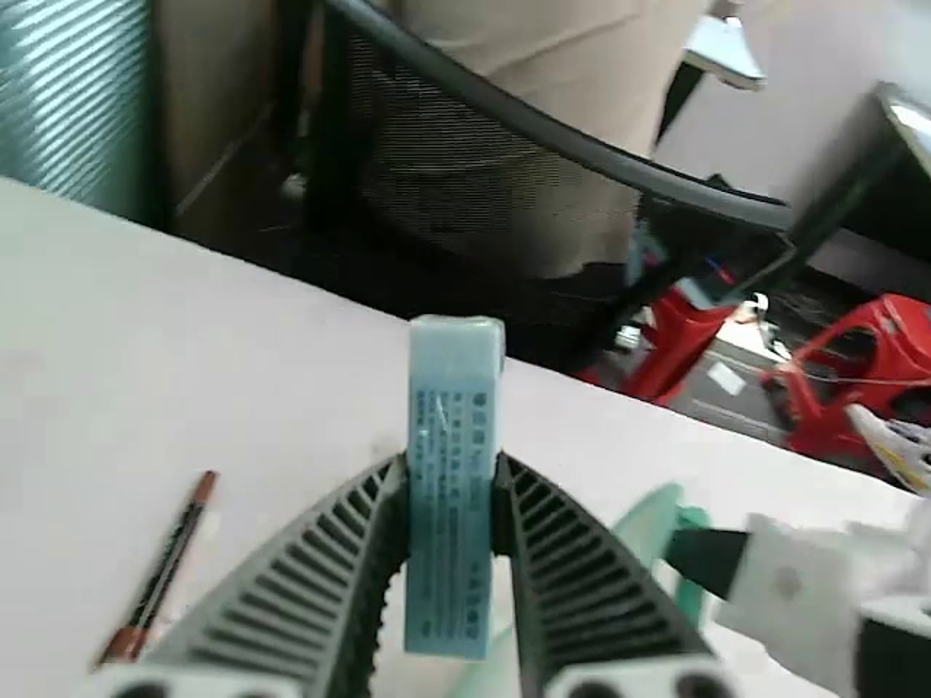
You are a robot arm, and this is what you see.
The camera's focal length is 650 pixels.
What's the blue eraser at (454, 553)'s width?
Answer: 1.5 centimeters
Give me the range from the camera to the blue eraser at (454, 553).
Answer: 12.7 centimeters
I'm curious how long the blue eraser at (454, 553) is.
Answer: 6.6 centimeters
